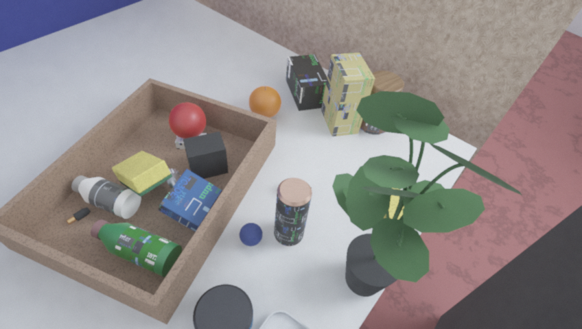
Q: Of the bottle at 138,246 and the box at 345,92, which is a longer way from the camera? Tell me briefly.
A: The farther one is the box.
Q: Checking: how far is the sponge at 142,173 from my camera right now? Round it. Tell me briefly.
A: I'd estimate 0.58 meters.
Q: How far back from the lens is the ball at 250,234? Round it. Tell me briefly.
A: Around 0.58 meters.
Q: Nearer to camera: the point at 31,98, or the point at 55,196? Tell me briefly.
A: The point at 55,196 is closest.
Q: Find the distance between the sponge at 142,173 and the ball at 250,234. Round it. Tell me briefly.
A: Somewhere around 0.20 meters.
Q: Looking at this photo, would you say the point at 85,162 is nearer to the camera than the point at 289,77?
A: Yes
